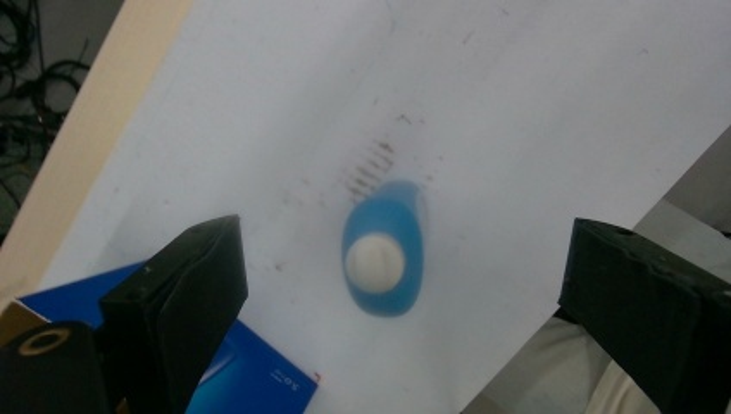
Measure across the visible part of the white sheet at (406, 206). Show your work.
True size ≈ 62.4 cm
Edge pixels: (85, 206), (650, 206)
Apparent size = 650 − 85 = 565 px
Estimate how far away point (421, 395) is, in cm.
41.3
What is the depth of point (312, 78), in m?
0.390
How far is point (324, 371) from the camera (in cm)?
42.9
